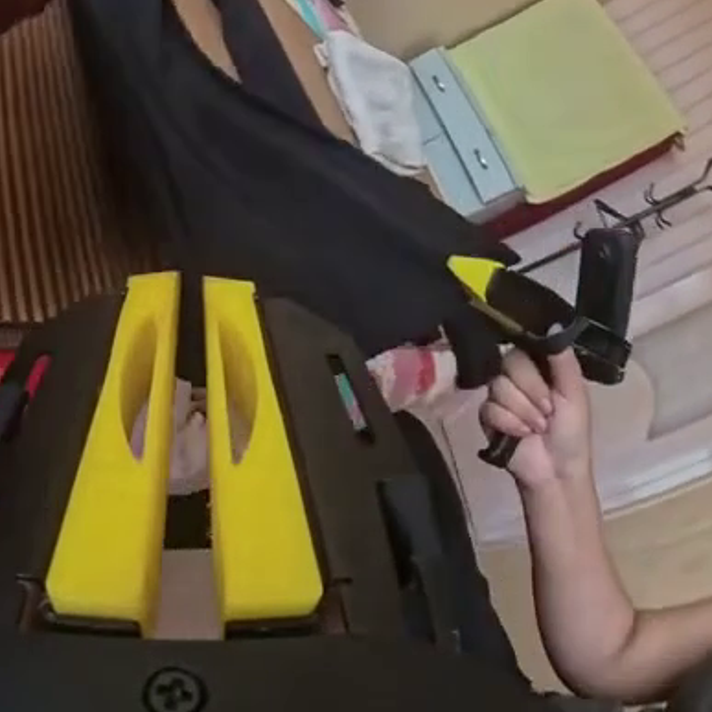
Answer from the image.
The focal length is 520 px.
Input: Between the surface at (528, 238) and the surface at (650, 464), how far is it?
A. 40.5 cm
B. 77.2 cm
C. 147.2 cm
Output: C
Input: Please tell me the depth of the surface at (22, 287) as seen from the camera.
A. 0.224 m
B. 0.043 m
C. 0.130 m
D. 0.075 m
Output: A
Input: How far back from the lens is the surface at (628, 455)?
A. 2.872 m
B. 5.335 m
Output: A
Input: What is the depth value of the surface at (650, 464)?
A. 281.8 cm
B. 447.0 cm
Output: A
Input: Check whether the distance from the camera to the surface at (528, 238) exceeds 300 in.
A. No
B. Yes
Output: A
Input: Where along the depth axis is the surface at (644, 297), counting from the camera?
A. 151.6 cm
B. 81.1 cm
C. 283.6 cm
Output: C
